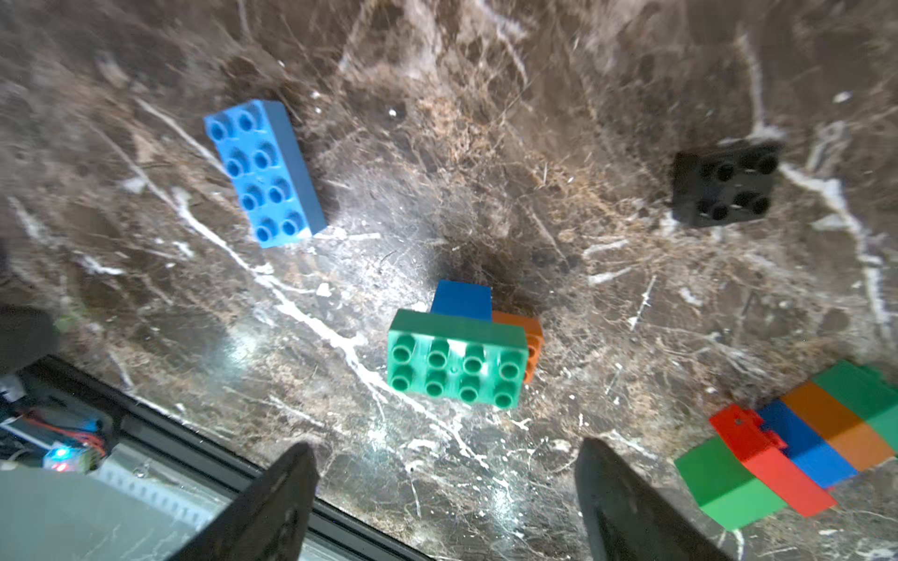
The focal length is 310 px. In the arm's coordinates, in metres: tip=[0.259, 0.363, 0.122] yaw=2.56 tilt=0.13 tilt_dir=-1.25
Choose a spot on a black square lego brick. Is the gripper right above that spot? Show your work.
Black square lego brick: pixel (721, 178)
Going straight down, the gripper lands at: (461, 355)
Gap right in the image: about 0.111 m
Gap up in the image: about 0.069 m
Image right, in the arm's axes = (cos(yaw), sin(yaw)) = (cos(2.56), sin(2.56)) = (-0.836, 0.549)
Image up, in the arm's axes = (-sin(yaw), cos(yaw)) = (-0.549, -0.836)
Move = gap right * image right + gap up * image up = 0.111 * (-0.836, 0.549) + 0.069 * (-0.549, -0.836) = (-0.131, 0.003) m
New position = tip + move = (0.259, 0.363) + (-0.131, 0.003) = (0.128, 0.366) m
Distance to move = sqrt((-0.131)^2 + 0.003^2) = 0.131 m
Lined up (within 0.02 m)? 0.131 >= 0.02, so no
